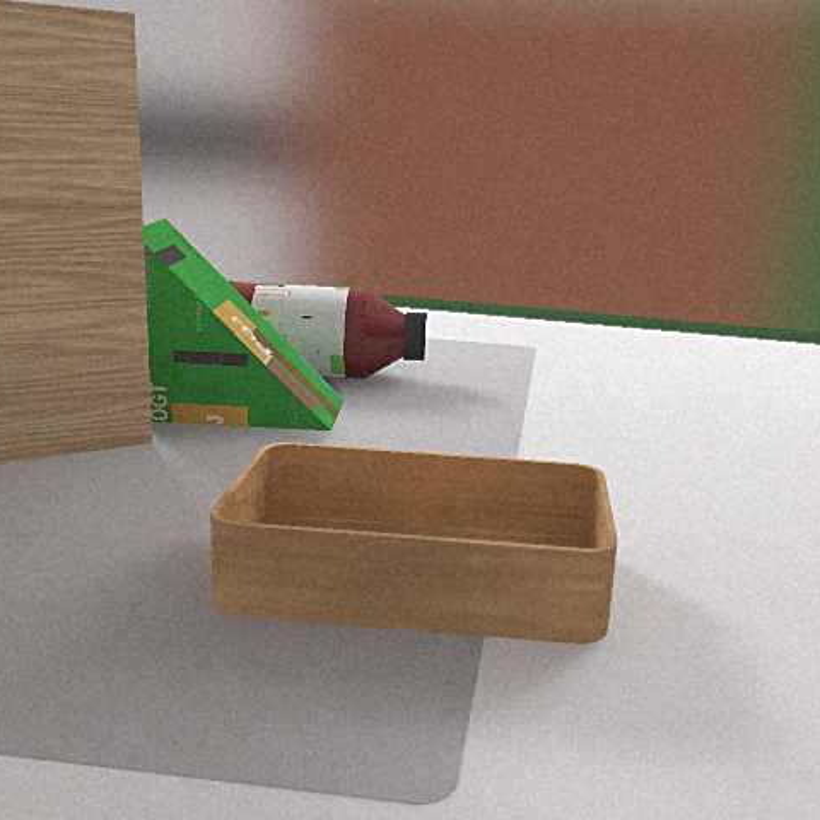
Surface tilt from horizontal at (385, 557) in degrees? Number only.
90
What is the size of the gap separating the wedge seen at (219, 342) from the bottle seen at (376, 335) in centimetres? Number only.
2.4
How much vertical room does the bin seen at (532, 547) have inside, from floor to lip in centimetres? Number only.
3.0
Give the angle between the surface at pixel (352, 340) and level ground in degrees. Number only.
87
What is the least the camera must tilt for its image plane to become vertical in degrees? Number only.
17
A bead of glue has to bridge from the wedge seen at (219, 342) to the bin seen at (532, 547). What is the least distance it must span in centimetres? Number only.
11.5
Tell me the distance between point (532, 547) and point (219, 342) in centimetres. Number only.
25.1
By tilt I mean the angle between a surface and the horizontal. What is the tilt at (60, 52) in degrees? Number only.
90
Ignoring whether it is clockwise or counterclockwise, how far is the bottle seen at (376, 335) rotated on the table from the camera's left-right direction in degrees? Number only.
2
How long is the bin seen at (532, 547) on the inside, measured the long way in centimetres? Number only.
13.0
